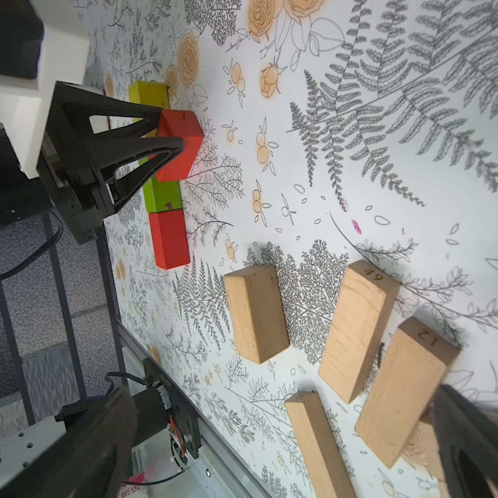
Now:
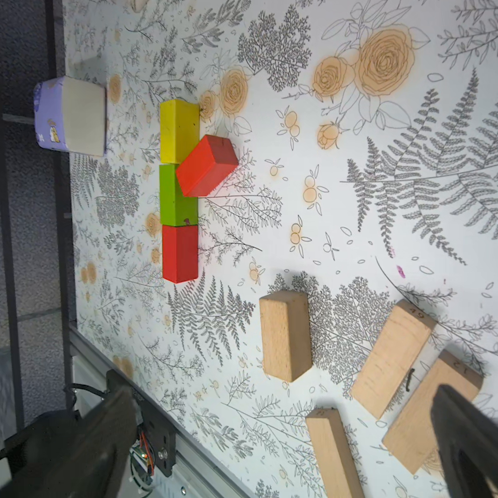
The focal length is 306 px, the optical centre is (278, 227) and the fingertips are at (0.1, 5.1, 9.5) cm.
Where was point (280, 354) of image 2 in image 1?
[247, 333]
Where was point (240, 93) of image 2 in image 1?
[193, 58]
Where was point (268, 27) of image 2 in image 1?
out of view
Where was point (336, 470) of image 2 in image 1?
[317, 458]
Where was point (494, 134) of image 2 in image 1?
[437, 20]
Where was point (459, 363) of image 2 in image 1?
[427, 332]
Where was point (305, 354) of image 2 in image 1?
[278, 333]
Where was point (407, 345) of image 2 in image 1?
[364, 314]
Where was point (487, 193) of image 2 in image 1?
[437, 103]
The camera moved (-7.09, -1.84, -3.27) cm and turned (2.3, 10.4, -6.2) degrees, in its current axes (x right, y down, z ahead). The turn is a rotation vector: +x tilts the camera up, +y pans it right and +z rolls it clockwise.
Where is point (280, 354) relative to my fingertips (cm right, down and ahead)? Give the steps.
In image 1: (247, 333)
Lens distortion: small
Without the rotation = (247, 333) rotated by (-2.3, -10.4, 6.2) degrees = (176, 344)
Disparity in x = 176 - 280 = -104 px
Pixels from centre = 176 - 278 = -102 px
Depth = (focal length * move right - pixels from centre * move ahead) / disparity = (306 * (-7.09) - (-102) * (-3.27)) / (-104) = (-2169.54 - 333.54) / (-104) = -2503.08 / (-104) = 24.1 cm
Right of the camera ≈ 0.2 cm
Down from the camera ≈ 9.3 cm
Offset = (right, down, depth) - fingertips = (0.2, 9.3, 24.1) - (0.1, 5.1, 9.5) = (0.1, 4.2, 14.6) cm
Would closing now pinch that exact spot? no
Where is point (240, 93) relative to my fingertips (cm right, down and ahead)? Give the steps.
In image 1: (193, 58)
Lens distortion: small
Without the rotation = (193, 58) rotated by (-2.3, -10.4, 6.2) degrees = (152, 52)
Disparity in x = 152 - 240 = -88 px
Pixels from centre = 152 - 278 = -126 px
Depth = (focal length * move right - pixels from centre * move ahead) / disparity = (306 * (-7.09) - (-126) * (-3.27)) / (-88) = (-2169.54 - 412.02) / (-88) = -2581.56 / (-88) = 29.3 cm
Right of the camera ≈ -3.7 cm
Down from the camera ≈ -12.1 cm
Offset = (right, down, depth) - fingertips = (-3.7, -12.1, 29.3) - (0.1, 5.1, 9.5) = (-3.8, -17.2, 19.8) cm
Would closing now pinch that exact spot? no
